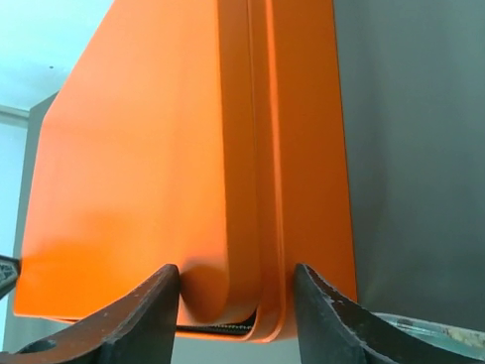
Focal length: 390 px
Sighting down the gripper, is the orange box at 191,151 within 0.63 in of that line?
No.
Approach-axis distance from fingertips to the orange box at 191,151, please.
1.5 in.
